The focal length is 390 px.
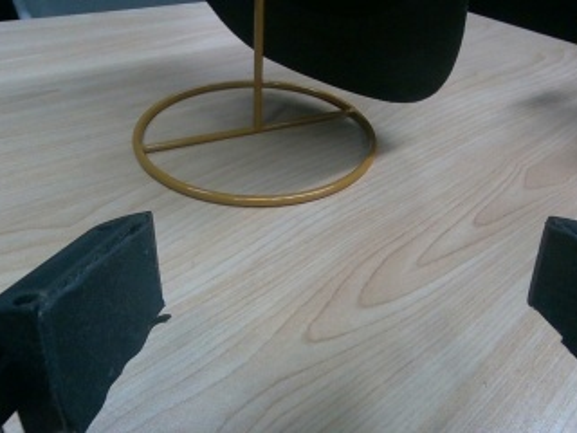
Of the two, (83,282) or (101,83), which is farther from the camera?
(101,83)

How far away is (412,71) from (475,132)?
0.10 m

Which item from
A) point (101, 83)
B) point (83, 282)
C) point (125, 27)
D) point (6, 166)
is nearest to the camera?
point (83, 282)

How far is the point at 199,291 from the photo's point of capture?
0.554ft

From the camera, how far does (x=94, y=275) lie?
6.9 cm

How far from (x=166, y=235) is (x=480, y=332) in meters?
0.15

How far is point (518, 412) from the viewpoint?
0.435ft

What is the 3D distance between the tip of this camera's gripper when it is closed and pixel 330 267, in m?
0.07

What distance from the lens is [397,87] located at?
0.23m

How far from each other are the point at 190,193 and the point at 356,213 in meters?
0.09

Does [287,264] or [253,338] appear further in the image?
[287,264]

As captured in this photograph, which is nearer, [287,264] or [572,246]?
[572,246]

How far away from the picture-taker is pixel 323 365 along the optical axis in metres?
0.14

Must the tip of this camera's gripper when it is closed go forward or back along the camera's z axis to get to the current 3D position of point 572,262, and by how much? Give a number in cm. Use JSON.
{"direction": "back", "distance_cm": 3.8}

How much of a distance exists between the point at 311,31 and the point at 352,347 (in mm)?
182

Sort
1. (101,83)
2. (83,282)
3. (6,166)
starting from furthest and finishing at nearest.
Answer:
(101,83) > (6,166) > (83,282)

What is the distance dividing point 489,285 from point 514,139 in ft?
0.52

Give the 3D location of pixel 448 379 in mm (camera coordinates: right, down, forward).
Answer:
(59, 60, 141)

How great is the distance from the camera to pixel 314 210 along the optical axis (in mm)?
212

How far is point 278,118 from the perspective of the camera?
0.947ft

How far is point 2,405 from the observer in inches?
2.34

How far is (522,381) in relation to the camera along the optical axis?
141 millimetres

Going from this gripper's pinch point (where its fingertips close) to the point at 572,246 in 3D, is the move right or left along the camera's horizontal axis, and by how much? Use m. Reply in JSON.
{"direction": "right", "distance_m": 0.041}

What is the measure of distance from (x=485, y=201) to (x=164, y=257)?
180mm

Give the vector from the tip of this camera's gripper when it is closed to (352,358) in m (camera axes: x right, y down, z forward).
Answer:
(0.009, 0.046, 0.035)

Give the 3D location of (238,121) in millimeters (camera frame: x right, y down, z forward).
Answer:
(-35, -68, 283)

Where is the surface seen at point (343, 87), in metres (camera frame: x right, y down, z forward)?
(0.036, -0.084, 0.253)
